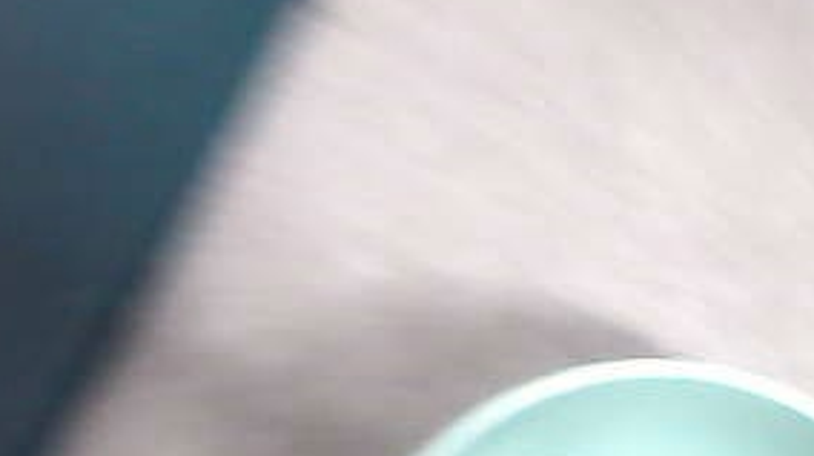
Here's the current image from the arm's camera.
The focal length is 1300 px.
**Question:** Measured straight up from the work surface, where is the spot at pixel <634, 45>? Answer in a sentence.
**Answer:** Relative to the work surface, the height of the spot at pixel <634, 45> is 0.0 inches.

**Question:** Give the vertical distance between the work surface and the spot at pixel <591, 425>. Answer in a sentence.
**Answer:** The spot at pixel <591, 425> is 0.9 inches above the work surface.

